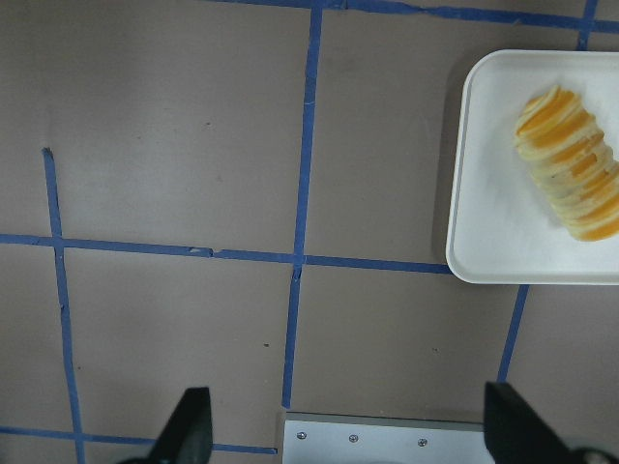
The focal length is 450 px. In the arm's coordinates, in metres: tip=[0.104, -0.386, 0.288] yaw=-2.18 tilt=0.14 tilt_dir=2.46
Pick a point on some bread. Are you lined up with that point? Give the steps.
Bread: at (566, 154)
Going straight down, the gripper lands at: (326, 216)
Error right in the image ≈ 0.207 m
Error up in the image ≈ 0.060 m
Image right, in the arm's axes = (cos(yaw), sin(yaw)) = (cos(-2.18), sin(-2.18)) = (-0.572, -0.820)
Image up, in the arm's axes = (-sin(yaw), cos(yaw)) = (0.820, -0.572)
Move = error right × image right + error up × image up = 0.207 × (-0.572, -0.820) + 0.060 × (0.820, -0.572) = (-0.069, -0.204) m
Target = tip + move = (0.104, -0.386) + (-0.069, -0.204) = (0.035, -0.590) m
Length of the move = √((-0.069)² + (-0.204)²) = 0.215 m
Lined up (within 0.02 m)? 0.215 ≥ 0.02, so no
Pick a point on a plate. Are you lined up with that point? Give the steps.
Plate: at (508, 237)
Going straight down, the gripper lands at: (326, 216)
Error right in the image ≈ 0.182 m
Error up in the image ≈ -0.025 m
Image right, in the arm's axes = (cos(yaw), sin(yaw)) = (cos(-2.18), sin(-2.18)) = (-0.572, -0.820)
Image up, in the arm's axes = (-sin(yaw), cos(yaw)) = (0.820, -0.572)
Move = error right × image right + error up × image up = 0.182 × (-0.572, -0.820) + (-0.025) × (0.820, -0.572) = (-0.125, -0.135) m
Target = tip + move = (0.104, -0.386) + (-0.125, -0.135) = (-0.021, -0.521) m
Length of the move = √((-0.125)² + (-0.135)²) = 0.184 m
Lined up (within 0.02 m)? 0.184 ≥ 0.02, so no
